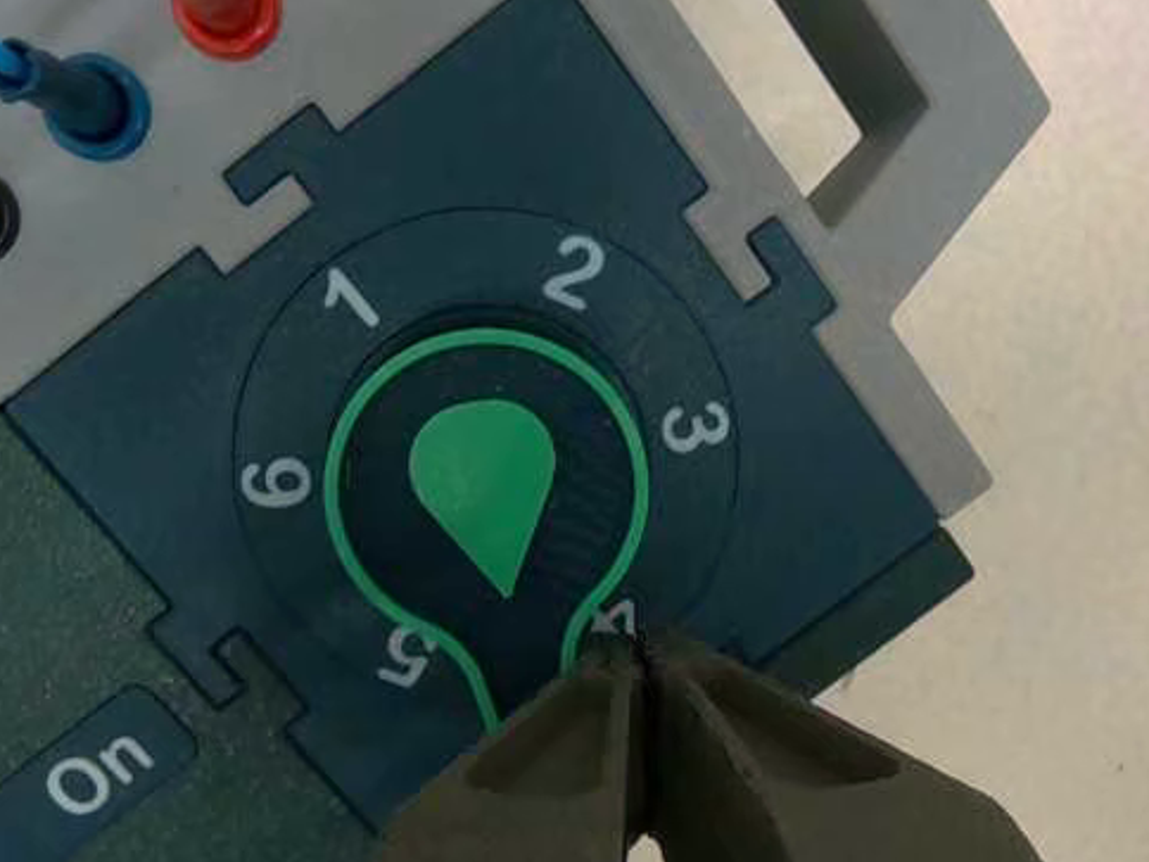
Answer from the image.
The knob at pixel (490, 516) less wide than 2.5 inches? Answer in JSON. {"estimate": true}
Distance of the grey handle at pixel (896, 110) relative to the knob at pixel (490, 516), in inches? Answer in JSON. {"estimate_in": 3.5}
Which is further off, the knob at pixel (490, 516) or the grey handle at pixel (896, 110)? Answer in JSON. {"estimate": "grey handle"}
